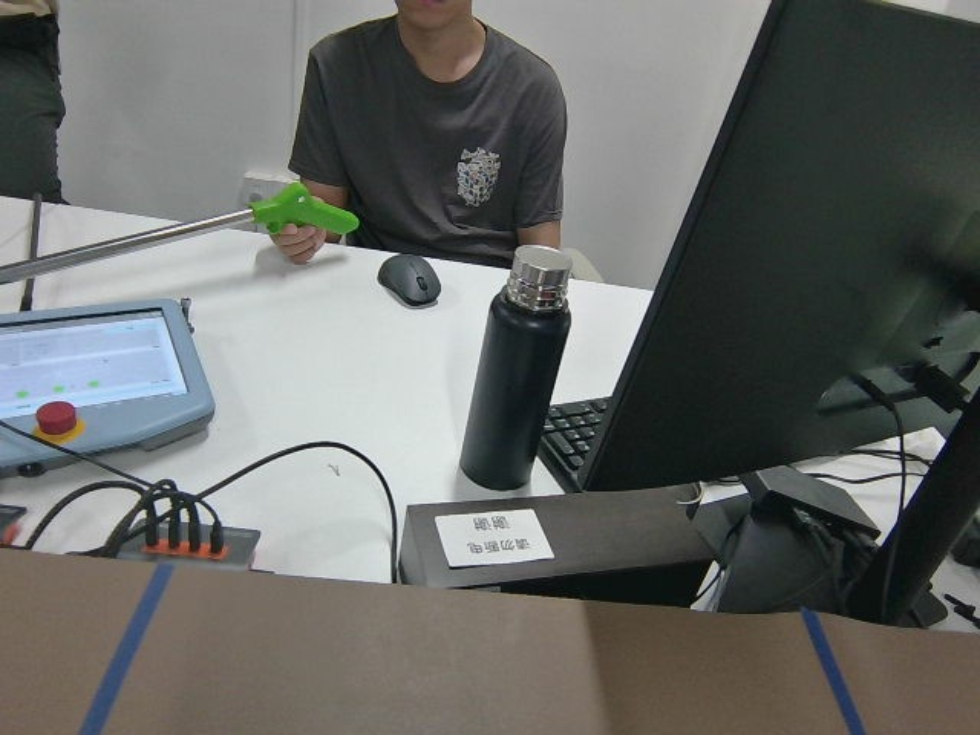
Can you estimate how far the person at [431, 124] is from the black bottle at [516, 369]? (in centimeters) The distance from the black bottle to the person is 73.0cm.
What's the black bottle's width? (in centimeters) In reality, the black bottle is 7.2cm wide.
What distance separates the black bottle from the camera? (in centimeters) The estimated depth of the black bottle from the camera is 59.1cm.
What's the camera depth reading for the person? (in centimeters) The camera sees the person at a depth of 118.5cm.
